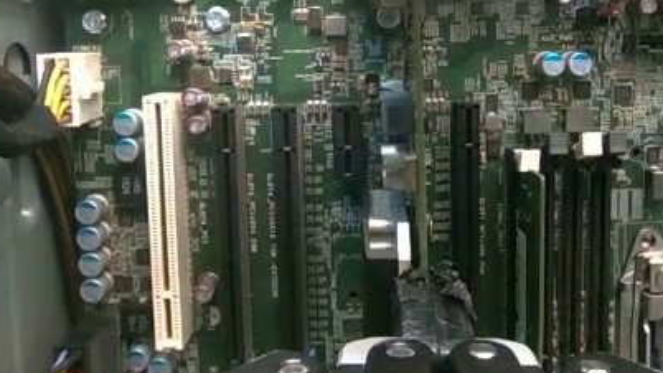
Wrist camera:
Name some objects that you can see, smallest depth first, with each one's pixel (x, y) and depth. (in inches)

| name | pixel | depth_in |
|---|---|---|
| white power connector | [83, 96] | 8.0 |
| white PCI slot | [165, 165] | 8.3 |
| blue cylindrical capacitor | [127, 122] | 8.5 |
| black PCIe slot | [228, 127] | 8.5 |
| black PCIe slot | [286, 119] | 8.6 |
| black PCIe slot | [348, 129] | 8.7 |
| blue cylindrical capacitor | [579, 63] | 8.7 |
| blue cylindrical capacitor | [139, 355] | 8.7 |
| black PCIe slot | [465, 236] | 9.0 |
| black memory slot | [568, 283] | 9.1 |

